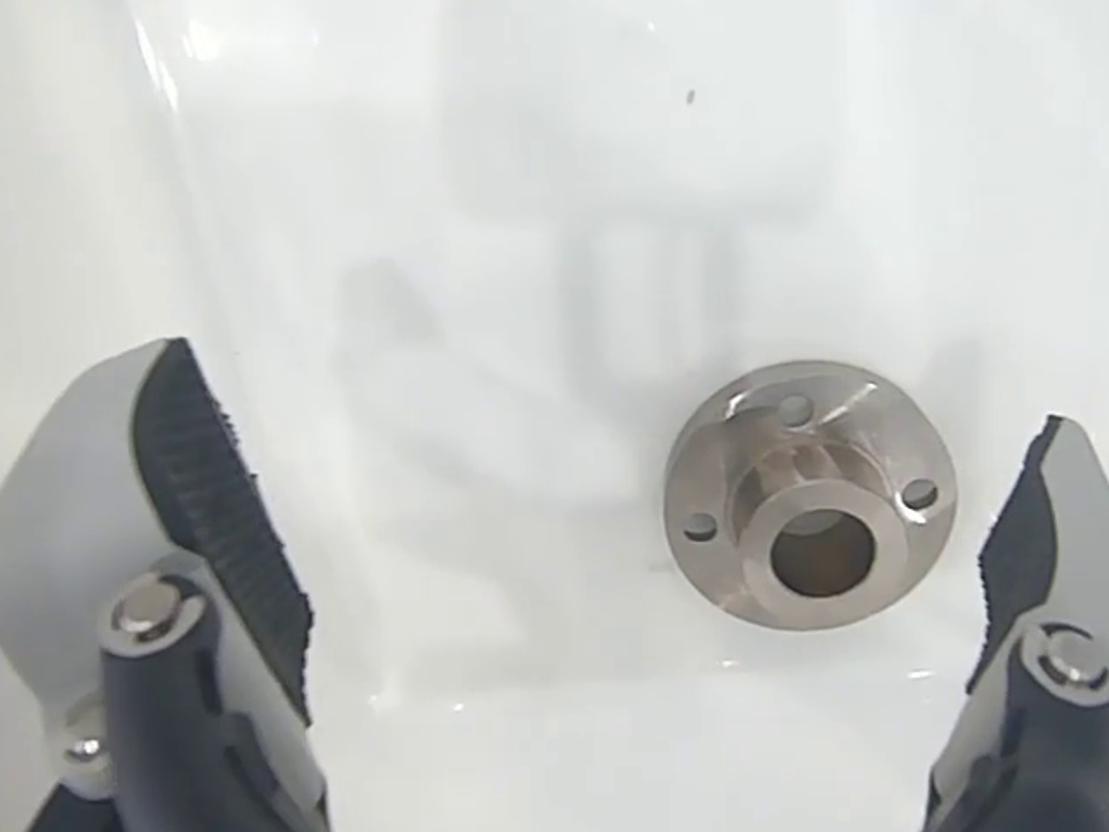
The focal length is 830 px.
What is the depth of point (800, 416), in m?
0.153
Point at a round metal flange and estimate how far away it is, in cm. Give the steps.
Location: (807, 482)
Edges: (665, 495), (955, 495)
Apparent size = 955 − 665 = 290 px
True size ≈ 5.4 cm
Distance = focal length × true size ÷ apparent size = 830 × 5.4 ÷ 290 = 15.5 cm
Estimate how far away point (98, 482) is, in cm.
9.1
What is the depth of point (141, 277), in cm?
16.2
